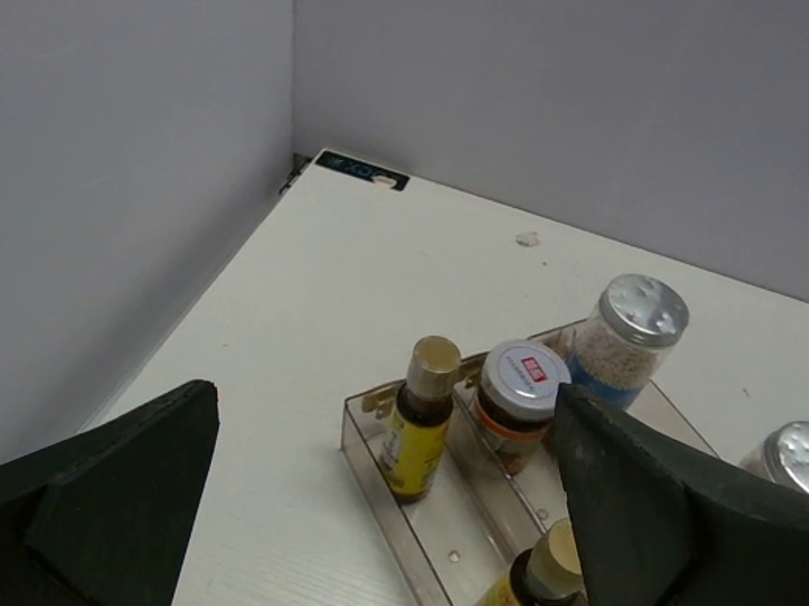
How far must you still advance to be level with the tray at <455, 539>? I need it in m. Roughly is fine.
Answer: Estimated 0.08 metres.
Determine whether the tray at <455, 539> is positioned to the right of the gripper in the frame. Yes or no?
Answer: Yes.
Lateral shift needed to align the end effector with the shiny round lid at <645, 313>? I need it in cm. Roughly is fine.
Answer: About 16 centimetres to the right.
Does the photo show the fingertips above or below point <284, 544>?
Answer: In the photo, the fingertips are above point <284, 544>.
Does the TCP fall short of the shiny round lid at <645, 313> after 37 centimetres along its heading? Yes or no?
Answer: No.
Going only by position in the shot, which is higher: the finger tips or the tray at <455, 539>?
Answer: The finger tips are higher in the shot.
